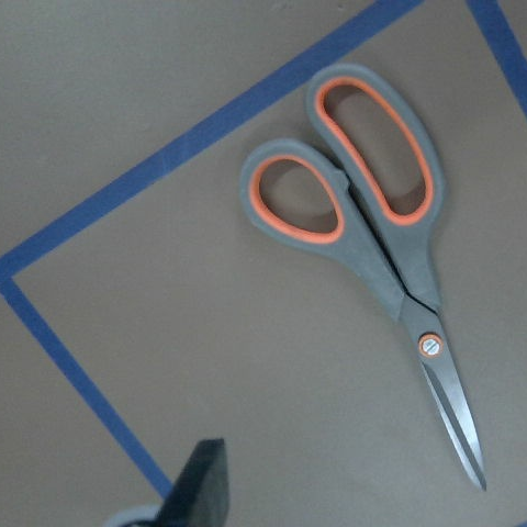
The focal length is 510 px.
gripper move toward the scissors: 1 centimetre right / 5 centimetres up / 6 centimetres forward.
